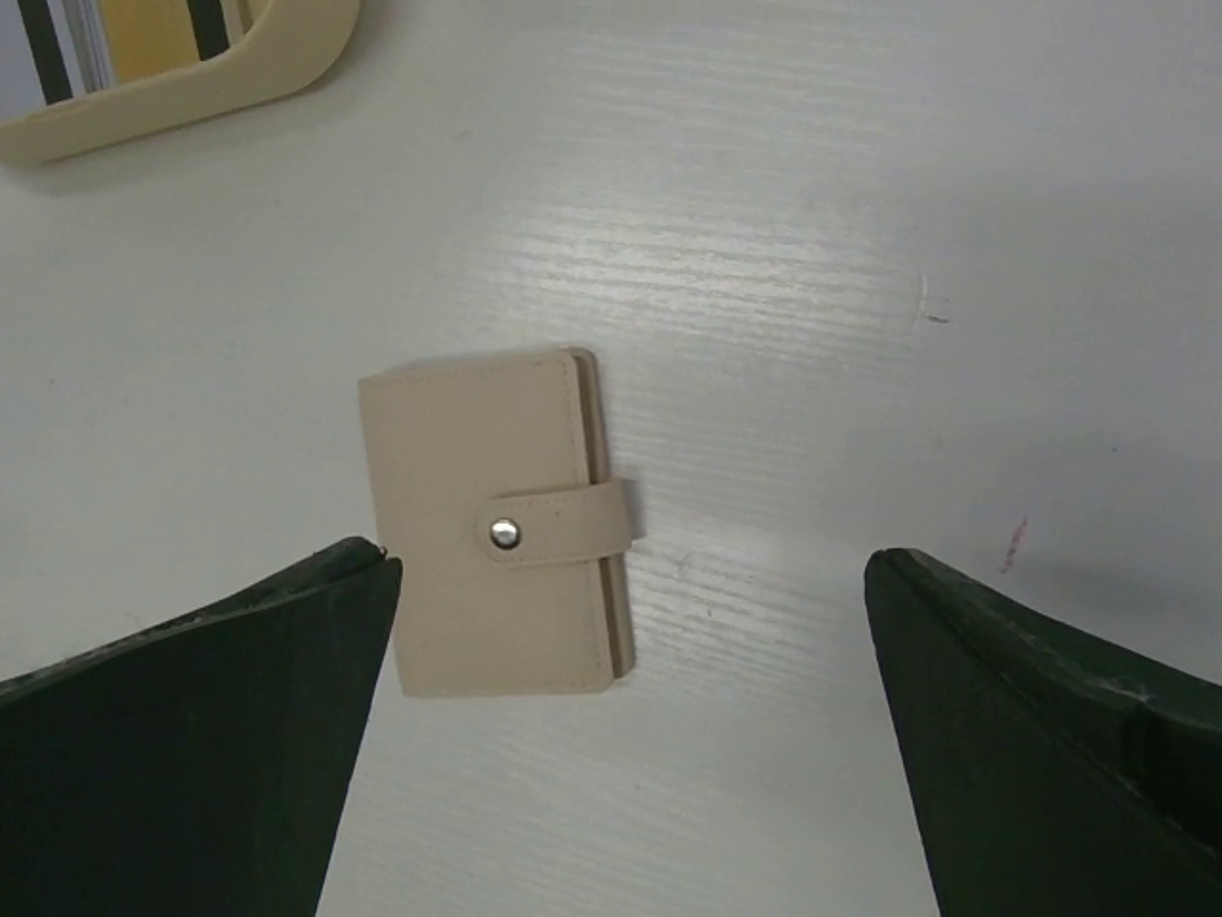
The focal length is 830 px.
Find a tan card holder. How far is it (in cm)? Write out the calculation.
Location: (503, 516)
Endpoints: (481, 360), (525, 692)
Apparent size = √((525 - 481)² + (692 - 360)²) = 335 px
Physical size ≈ 10.5 cm
Distance from the camera = focal length · physical size / apparent size = 830 · 10.5 / 335 = 26.0 cm
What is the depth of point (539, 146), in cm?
25.7
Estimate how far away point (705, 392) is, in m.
0.25
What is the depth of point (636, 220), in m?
0.25
